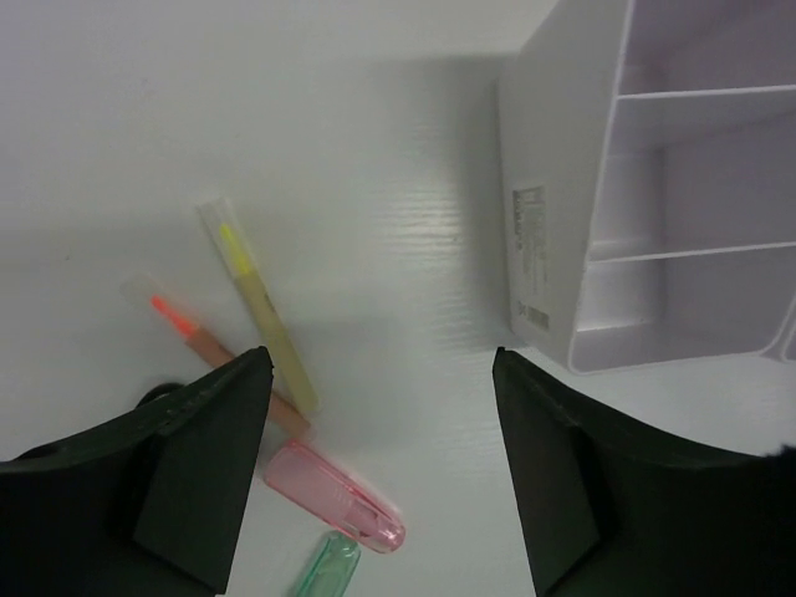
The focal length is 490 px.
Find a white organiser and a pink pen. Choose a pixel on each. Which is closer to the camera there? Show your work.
White organiser: pixel (648, 111), depth ≈ 16.2 cm
Pink pen: pixel (307, 479), depth ≈ 25.3 cm
Depths: 16.2 < 25.3
Closer: white organiser
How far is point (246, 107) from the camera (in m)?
0.237
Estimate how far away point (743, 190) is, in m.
0.209
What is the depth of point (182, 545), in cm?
9.0
